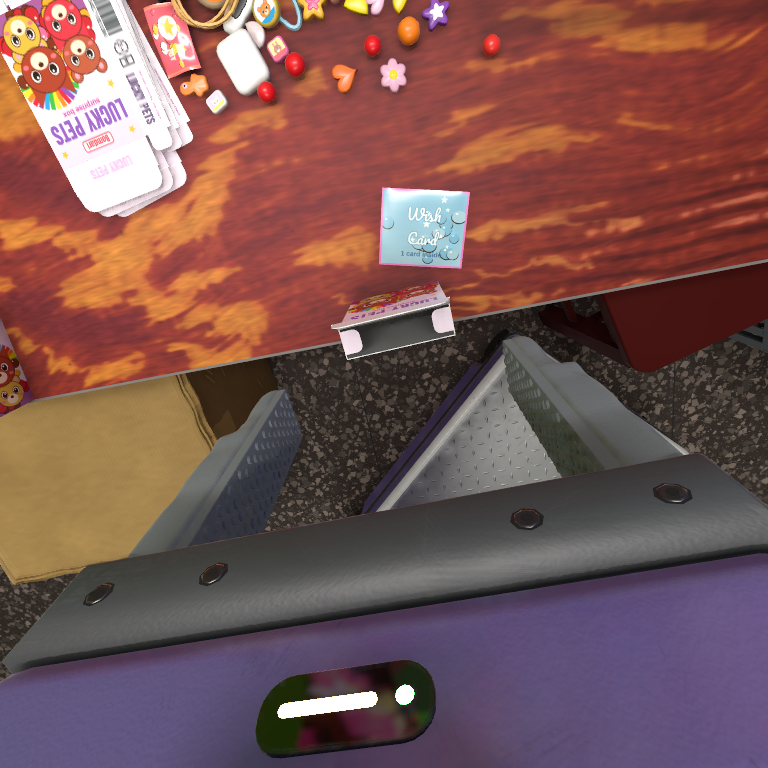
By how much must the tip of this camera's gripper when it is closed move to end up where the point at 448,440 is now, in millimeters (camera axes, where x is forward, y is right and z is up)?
(812, 141, -126)

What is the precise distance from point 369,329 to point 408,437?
3.007 ft

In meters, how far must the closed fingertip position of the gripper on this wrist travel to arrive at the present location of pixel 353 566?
0.12

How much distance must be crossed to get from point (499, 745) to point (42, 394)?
1.481ft

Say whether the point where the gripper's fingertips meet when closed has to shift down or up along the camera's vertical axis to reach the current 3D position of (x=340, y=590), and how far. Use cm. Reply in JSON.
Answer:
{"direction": "down", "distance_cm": 2.6}

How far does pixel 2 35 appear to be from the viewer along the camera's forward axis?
27.6 centimetres

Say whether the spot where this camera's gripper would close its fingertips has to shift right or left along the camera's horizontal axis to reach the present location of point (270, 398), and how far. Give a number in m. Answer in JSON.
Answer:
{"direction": "left", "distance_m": 0.051}

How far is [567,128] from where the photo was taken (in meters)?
0.29

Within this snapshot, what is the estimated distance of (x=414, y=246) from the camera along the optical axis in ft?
1.05

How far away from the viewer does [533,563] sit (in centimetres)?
5.8

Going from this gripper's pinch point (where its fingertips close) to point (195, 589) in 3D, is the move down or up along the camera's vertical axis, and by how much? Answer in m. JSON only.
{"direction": "down", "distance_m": 0.029}

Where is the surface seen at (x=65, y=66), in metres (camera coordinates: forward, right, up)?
(0.281, -0.204, 0.203)

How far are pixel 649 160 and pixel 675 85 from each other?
43 mm

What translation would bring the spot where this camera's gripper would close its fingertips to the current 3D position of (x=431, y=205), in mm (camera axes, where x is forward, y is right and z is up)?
(123, 28, 128)

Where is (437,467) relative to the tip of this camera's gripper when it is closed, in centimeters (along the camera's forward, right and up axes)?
(83.9, 11.9, -19.2)

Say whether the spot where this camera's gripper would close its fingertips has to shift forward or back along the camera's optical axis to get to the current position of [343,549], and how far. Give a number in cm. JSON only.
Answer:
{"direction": "back", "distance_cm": 11.6}

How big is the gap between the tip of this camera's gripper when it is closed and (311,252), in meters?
0.18

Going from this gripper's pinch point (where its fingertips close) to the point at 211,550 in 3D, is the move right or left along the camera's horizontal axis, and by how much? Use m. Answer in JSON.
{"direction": "left", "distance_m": 0.036}

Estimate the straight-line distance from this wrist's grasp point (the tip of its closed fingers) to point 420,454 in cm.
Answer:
88.1

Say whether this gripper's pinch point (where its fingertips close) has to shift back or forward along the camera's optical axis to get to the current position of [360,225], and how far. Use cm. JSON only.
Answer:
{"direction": "forward", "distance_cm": 13.1}
